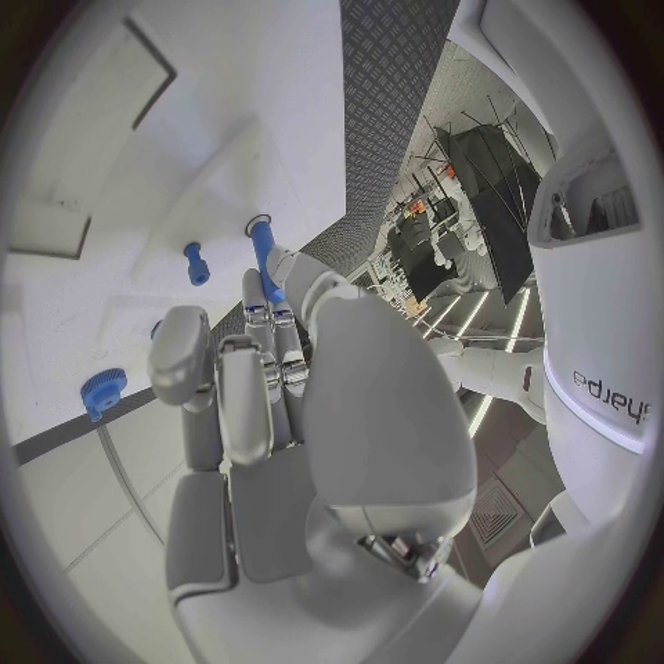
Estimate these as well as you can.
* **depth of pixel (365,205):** 233 mm
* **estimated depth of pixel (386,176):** 189 mm
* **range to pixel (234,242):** 128 mm
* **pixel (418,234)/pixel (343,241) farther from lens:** pixel (418,234)
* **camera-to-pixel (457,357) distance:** 388 mm
